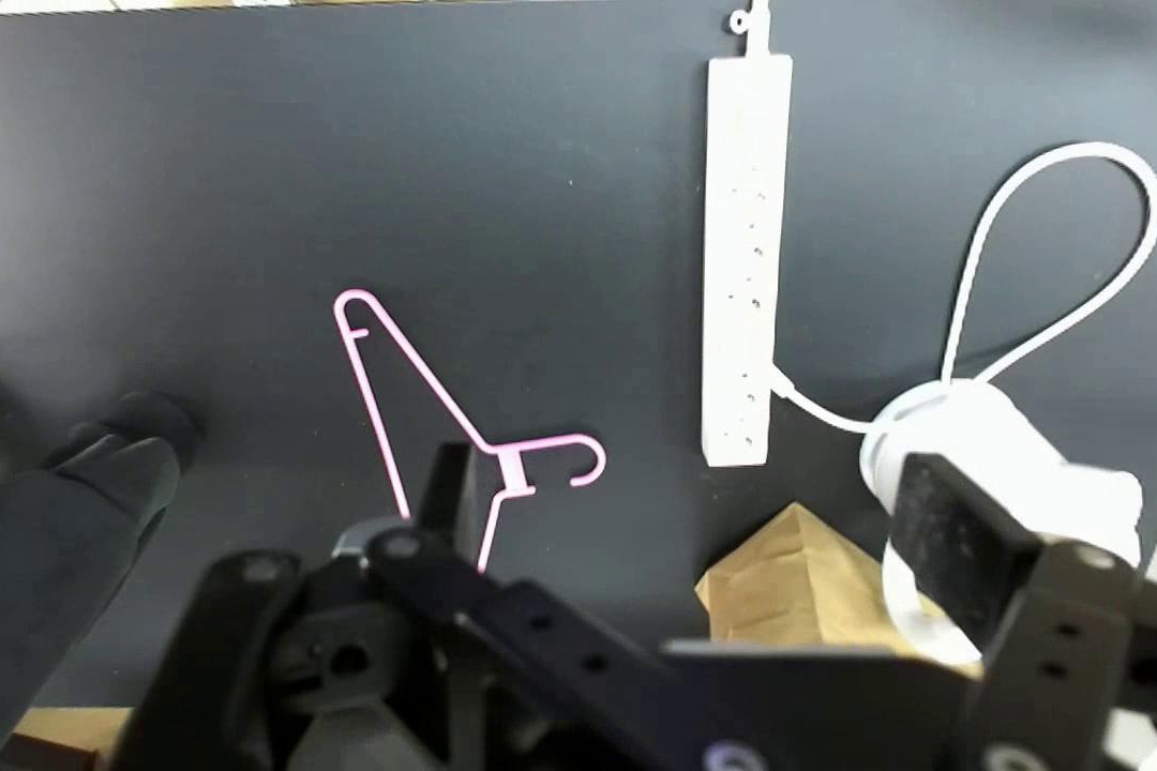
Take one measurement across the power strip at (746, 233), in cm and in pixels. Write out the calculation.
Actual span ≈ 5.8 cm
Endpoints: (704, 231), (781, 236)
Span in pixels = sqrt((781 - 704)^2 + (236 - 231)^2) = 77 px
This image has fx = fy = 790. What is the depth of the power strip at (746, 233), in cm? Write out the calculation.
Depth = focal length * actual span / span in pixels = 790 * 5.8 / 77 = 59.5 cm
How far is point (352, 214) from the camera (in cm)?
62.3
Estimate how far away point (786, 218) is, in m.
0.620
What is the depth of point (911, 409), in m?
0.671
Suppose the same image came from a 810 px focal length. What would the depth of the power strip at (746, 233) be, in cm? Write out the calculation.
Depth = focal length * actual span / span in pixels = 810 * 5.8 / 77 = 61.0 cm
